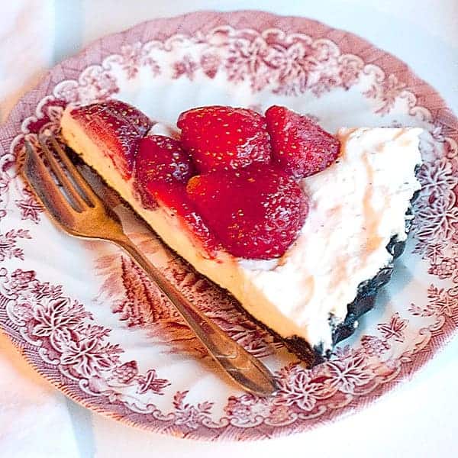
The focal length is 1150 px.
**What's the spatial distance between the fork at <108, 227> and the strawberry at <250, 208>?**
About 6.5cm apart.

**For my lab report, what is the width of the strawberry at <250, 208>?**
Around 3.4cm across.

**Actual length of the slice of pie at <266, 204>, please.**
Around 13.2cm, longest side.

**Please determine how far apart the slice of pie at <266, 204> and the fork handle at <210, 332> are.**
Approximately 4.9cm.

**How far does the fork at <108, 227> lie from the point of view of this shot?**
I'd say 44.2cm.

